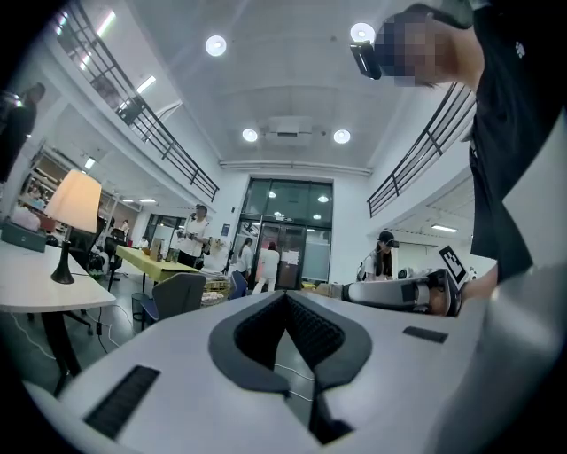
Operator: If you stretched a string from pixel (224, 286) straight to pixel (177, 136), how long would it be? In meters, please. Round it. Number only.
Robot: 4.6
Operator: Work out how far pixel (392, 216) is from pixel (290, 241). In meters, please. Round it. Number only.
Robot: 3.3
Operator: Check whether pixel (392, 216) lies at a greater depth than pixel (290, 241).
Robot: No.
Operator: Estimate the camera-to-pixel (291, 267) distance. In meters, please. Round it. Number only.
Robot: 4.5
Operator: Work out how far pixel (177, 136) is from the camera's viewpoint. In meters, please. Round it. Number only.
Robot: 2.9
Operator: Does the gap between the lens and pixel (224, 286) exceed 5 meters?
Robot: No.
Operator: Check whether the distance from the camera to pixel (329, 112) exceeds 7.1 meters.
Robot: No.
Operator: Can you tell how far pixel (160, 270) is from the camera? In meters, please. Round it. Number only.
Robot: 1.0
